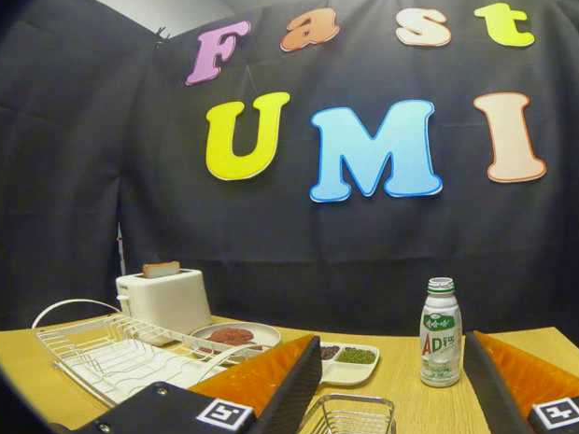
depth to the point at (444, 206) (centimetres): 66.6
depth to the point at (434, 161) (centimetres): 68.4
depth to the point at (474, 92) (centimetres): 65.1
depth to the point at (326, 309) (centimetres): 76.9
depth to the point at (359, 427) (centimetres): 28.3
depth to the point at (411, 253) (centimetres): 69.2
3D dist the point at (444, 206) to the point at (326, 309) (centimetres): 43.1
